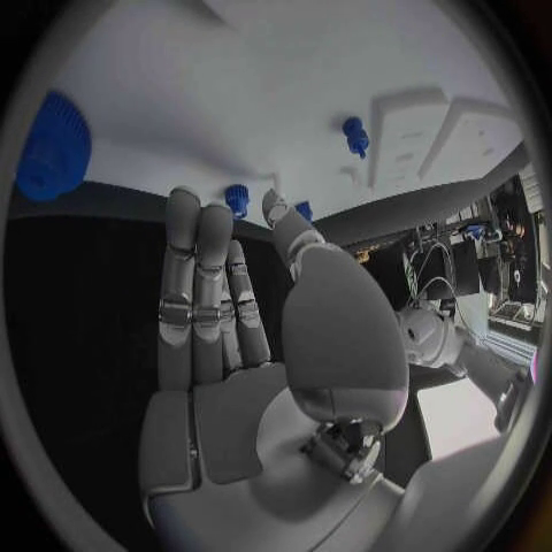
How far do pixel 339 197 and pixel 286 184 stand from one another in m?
0.082

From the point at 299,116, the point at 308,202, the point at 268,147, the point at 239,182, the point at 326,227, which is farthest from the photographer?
the point at 326,227

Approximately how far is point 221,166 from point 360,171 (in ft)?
0.421

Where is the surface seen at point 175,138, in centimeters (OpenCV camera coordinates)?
(-5.5, -6.3, 6.6)

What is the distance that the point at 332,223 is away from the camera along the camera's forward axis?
11.77 inches

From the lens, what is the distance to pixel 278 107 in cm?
6.4

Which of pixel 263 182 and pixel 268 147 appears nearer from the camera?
pixel 268 147

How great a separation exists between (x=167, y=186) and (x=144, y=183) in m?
0.019

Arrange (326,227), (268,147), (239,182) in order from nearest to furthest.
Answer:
(268,147)
(239,182)
(326,227)

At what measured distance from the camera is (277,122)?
7.4 cm

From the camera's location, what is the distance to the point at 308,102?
0.204ft

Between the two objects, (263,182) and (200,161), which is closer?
(200,161)

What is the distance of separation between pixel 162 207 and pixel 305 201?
0.538ft

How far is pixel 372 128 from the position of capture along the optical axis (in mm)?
74

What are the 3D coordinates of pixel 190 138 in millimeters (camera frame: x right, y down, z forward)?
(-47, -64, 70)

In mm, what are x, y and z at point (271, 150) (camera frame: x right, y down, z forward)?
(1, -70, 95)

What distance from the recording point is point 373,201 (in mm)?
208

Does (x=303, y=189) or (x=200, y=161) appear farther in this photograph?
(x=303, y=189)

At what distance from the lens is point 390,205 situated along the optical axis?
0.221 meters

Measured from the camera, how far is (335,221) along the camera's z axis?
11.18 inches

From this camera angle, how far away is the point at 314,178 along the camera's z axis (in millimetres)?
135

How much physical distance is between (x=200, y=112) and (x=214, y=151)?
0.028 m

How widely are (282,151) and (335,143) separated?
1.54 inches
